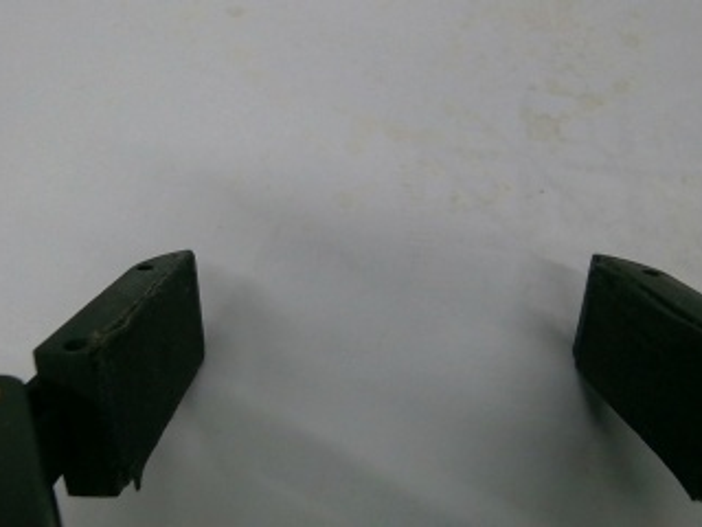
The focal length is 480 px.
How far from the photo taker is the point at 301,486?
91 millimetres

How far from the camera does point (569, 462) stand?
0.309 ft

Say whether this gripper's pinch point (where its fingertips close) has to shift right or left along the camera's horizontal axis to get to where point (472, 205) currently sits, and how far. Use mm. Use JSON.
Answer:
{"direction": "right", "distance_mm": 23}

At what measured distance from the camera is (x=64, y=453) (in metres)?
0.060

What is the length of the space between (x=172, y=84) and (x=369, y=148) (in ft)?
0.201

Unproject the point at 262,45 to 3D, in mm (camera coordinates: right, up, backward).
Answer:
(-27, 67, -145)

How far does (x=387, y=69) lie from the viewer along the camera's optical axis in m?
0.142

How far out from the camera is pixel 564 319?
0.108 meters

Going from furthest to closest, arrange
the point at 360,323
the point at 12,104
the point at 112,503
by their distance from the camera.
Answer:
the point at 12,104, the point at 360,323, the point at 112,503

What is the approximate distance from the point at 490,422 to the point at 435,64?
0.337 feet

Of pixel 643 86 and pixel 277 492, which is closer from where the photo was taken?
pixel 277 492

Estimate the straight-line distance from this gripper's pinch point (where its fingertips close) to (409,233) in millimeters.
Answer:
16

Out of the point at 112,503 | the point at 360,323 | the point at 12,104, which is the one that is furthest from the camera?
the point at 12,104

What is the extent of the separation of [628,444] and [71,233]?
0.133 m

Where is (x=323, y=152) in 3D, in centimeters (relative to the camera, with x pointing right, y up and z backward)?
(-0.7, 3.0, -12.7)

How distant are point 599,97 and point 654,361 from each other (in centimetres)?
9.6

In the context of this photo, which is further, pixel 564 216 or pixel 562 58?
pixel 562 58

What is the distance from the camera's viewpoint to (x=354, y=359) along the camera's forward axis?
4.04 inches

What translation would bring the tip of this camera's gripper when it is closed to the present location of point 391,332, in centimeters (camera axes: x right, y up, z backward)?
(0.1, -0.9, 0.7)

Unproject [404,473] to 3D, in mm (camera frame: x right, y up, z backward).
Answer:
(10, -41, -93)

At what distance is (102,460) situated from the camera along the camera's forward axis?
6.1 cm

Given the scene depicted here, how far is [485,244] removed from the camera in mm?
116

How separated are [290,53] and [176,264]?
92 mm

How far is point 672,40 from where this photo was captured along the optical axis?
0.150m

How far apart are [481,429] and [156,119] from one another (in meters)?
0.114

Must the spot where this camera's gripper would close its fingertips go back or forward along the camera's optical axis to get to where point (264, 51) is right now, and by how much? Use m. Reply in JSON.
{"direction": "forward", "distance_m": 0.032}
